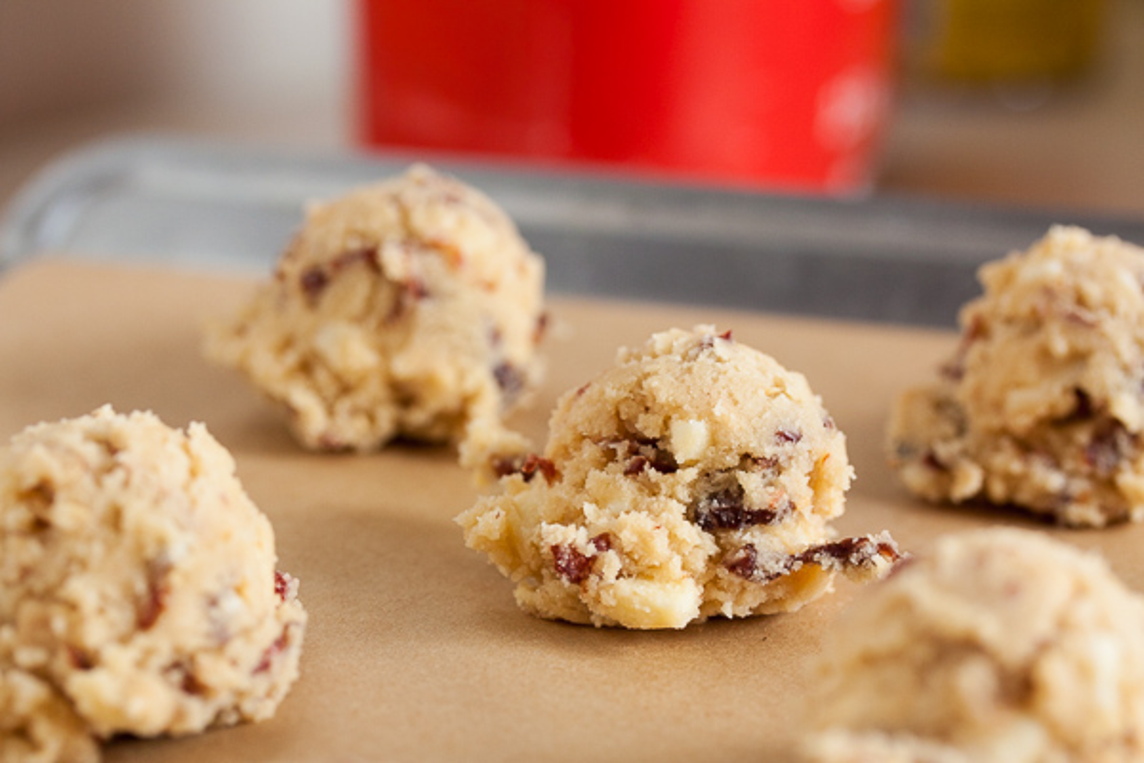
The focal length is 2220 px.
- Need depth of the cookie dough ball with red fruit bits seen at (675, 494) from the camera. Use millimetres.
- 252 millimetres.
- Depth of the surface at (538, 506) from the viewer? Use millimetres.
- 258 millimetres.
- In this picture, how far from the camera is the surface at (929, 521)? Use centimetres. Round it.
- 28 centimetres.
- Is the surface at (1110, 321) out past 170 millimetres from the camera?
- Yes.
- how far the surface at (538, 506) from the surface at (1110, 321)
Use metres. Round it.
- 0.08 metres.
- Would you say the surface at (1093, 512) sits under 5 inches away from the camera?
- No.
